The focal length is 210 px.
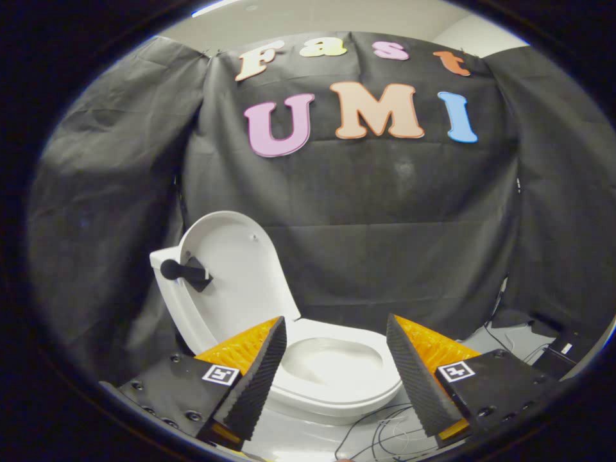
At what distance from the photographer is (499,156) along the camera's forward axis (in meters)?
0.587

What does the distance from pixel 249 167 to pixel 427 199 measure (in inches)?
27.41

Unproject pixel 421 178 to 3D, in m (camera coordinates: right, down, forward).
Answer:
(0.407, -0.230, 0.670)

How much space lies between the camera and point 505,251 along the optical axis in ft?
2.177

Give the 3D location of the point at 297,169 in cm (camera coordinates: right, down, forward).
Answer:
(-4.4, -25.8, 74.6)

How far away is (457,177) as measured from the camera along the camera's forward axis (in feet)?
2.121

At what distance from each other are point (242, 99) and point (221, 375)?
3.350 ft

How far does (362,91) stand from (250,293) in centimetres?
88.6

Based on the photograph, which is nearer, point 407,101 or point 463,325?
point 407,101

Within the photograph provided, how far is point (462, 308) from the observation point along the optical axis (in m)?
0.709

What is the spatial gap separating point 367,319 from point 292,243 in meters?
0.473

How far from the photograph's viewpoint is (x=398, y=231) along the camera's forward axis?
725 millimetres

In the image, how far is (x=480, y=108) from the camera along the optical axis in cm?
54.0

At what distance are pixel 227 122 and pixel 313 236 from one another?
0.678 metres

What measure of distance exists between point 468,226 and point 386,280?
436mm

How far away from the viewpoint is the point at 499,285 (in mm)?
685

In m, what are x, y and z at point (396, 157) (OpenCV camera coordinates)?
(0.307, -0.310, 0.668)

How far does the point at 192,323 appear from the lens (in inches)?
15.72

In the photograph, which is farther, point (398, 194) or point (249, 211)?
point (249, 211)

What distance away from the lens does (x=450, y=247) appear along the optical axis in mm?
704

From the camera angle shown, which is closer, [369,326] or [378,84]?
[378,84]
